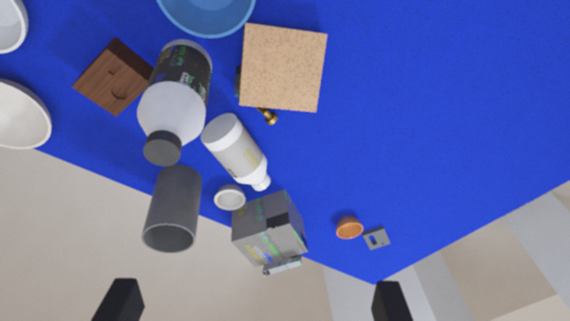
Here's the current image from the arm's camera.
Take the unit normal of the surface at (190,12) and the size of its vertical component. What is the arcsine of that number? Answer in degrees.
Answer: 22
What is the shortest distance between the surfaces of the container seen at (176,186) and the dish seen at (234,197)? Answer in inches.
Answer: 0.9
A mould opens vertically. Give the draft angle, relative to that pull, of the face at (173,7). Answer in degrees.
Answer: 17
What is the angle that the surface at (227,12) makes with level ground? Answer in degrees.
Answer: 67
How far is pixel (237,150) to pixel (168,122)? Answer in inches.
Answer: 6.0
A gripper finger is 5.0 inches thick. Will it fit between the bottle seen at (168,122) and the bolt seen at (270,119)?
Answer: no
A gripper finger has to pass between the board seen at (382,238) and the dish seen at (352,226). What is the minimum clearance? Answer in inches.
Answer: 1.2
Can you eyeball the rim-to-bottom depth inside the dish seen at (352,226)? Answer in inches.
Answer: 0.8
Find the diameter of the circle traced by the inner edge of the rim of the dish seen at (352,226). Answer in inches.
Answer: 1.9
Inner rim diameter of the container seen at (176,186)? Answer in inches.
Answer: 2.6
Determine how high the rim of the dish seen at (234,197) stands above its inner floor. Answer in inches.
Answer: 0.7
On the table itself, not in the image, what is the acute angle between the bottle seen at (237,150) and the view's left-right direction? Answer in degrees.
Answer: 65
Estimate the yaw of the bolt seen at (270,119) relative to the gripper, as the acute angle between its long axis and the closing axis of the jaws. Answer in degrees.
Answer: 51
